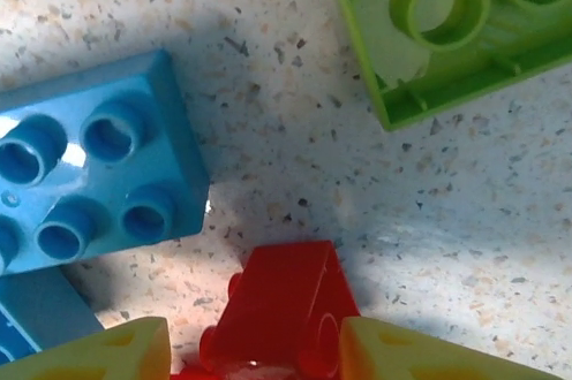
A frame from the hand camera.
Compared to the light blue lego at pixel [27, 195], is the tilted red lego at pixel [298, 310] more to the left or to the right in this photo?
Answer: right
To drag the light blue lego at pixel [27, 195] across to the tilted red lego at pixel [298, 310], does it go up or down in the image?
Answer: down
